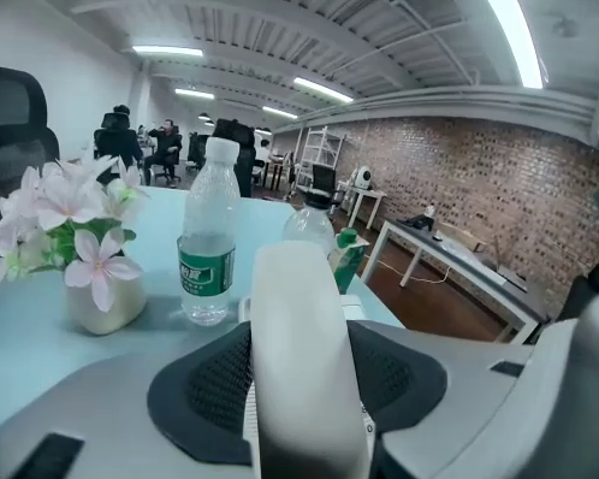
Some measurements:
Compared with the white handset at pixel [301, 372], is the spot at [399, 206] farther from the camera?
yes

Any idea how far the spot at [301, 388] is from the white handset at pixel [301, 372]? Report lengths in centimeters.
0.8 cm

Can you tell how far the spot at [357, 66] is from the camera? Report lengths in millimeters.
2320 mm

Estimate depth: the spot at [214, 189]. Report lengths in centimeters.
15.9 cm

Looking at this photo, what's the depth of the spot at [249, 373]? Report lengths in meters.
0.086 m

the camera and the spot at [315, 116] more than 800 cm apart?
no

